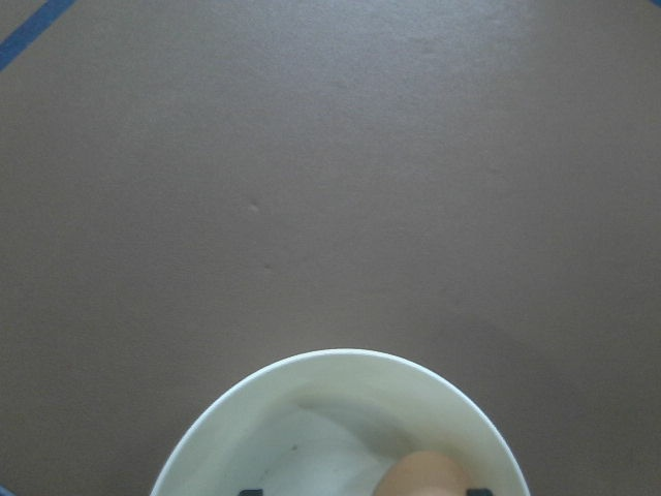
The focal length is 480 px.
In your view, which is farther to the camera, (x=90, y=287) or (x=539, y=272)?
(x=539, y=272)

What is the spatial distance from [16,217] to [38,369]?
6.4 cm

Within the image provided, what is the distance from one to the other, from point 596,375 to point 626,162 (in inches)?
4.70

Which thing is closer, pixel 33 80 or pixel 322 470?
pixel 322 470

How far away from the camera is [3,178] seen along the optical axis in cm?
20.3

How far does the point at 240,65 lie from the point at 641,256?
22.5cm

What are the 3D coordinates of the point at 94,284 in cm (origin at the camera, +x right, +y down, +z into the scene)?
(-9.6, 1.4, 19.6)

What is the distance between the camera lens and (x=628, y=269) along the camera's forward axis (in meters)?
0.240

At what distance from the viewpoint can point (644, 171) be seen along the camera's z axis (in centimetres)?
26.1

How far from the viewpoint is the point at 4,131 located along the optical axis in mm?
209

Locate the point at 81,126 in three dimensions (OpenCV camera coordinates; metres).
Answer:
(-0.112, -0.056, 0.216)

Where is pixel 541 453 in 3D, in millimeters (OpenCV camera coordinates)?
(90, 86, 205)

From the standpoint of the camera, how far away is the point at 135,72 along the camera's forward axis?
0.750 feet

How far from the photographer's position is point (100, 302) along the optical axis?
19.4 centimetres

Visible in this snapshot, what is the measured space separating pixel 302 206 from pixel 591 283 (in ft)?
0.478

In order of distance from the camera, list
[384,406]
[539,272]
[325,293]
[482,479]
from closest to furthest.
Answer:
[482,479] < [384,406] < [325,293] < [539,272]

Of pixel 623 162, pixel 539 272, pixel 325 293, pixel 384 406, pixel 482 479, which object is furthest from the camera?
pixel 623 162

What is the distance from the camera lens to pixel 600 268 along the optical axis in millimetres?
238

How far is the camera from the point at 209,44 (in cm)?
24.0

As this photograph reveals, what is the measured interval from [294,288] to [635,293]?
16.9 cm

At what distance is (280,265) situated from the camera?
0.212 m

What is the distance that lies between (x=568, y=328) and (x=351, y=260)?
0.351 ft

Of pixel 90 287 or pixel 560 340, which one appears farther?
pixel 560 340
